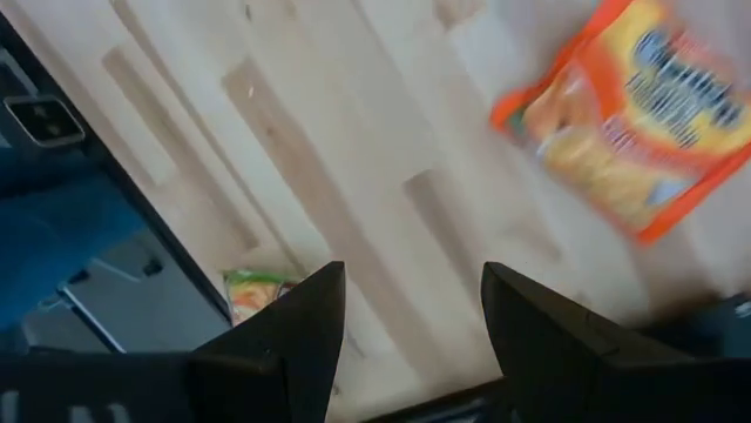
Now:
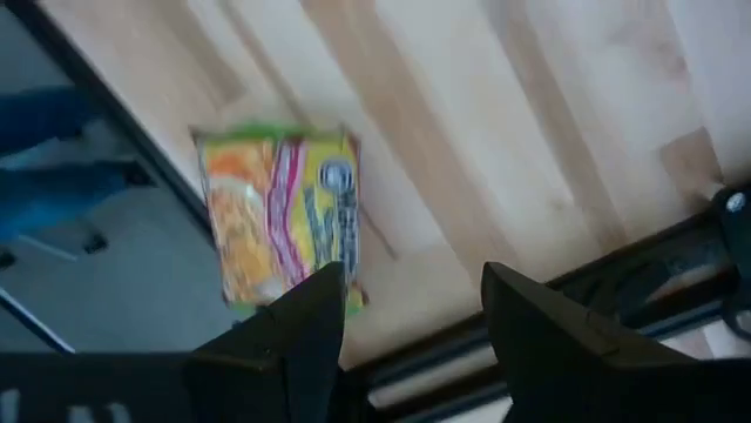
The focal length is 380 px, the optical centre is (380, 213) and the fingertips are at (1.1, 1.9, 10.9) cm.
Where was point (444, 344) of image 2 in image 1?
[413, 419]
